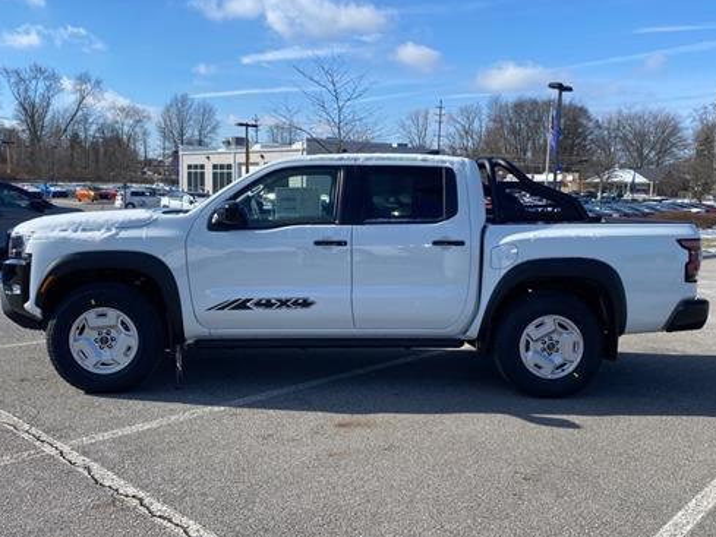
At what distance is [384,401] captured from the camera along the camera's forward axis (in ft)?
17.6

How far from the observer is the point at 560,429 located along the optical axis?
15.7 feet

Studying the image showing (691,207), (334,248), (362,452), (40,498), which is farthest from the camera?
(691,207)

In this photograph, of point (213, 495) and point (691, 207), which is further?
point (691, 207)

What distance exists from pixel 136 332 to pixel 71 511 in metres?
1.97

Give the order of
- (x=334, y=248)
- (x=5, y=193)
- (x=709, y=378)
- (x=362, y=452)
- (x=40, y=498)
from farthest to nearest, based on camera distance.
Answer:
(x=5, y=193)
(x=709, y=378)
(x=334, y=248)
(x=362, y=452)
(x=40, y=498)

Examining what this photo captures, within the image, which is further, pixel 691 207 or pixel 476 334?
pixel 691 207

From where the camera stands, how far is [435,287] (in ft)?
17.5

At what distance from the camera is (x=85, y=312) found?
5.32 meters

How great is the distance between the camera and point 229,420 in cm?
486

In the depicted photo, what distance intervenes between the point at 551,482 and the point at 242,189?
300 centimetres

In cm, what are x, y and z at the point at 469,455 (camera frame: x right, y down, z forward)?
(68, 114, 429)

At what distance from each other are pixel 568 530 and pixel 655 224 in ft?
9.87

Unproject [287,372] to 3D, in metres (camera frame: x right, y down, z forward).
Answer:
(-0.62, 0.91, 6.16)

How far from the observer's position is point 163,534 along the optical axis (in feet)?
10.8

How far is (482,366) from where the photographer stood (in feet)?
21.3

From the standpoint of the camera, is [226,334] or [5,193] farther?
[5,193]

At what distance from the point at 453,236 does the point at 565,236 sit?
2.77ft

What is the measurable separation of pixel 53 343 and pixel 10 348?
183cm

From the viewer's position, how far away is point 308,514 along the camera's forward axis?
3519 millimetres

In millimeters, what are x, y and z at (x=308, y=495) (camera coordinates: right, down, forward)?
(-264, 1202, 3735)

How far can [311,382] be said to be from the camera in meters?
5.86

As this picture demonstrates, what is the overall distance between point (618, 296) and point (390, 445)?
7.20ft
